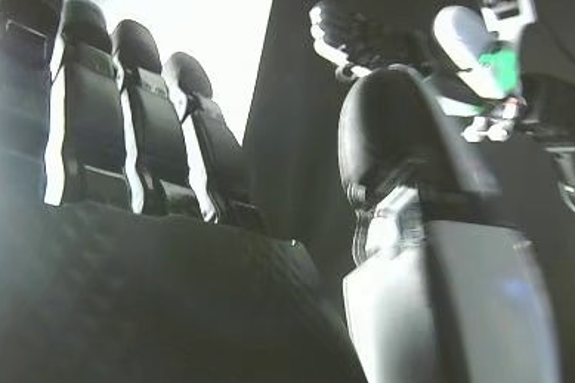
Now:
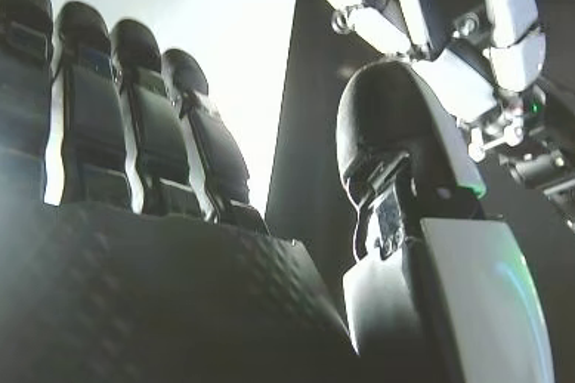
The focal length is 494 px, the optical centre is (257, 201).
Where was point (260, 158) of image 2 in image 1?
[237, 98]
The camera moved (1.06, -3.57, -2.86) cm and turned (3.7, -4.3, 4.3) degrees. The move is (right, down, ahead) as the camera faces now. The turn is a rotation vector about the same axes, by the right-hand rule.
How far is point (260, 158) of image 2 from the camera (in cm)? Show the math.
In image 1: (237, 98)
Lens distortion: small
With the camera's turn undone = (237, 98) rotated by (-3.7, 4.3, -4.3) degrees = (268, 131)
Shift in y = 131 - 158 = -27 px
Pixels from centre = 131 - 201 = -70 px
Depth = (focal length · move down - pixels from centre · move ahead) / shift = (494 · (-3.57) - (-70) · (-2.86)) / (-27) = (-1763.58 - 200.2) / (-27) = -1963.78 / (-27) = 72.7 cm
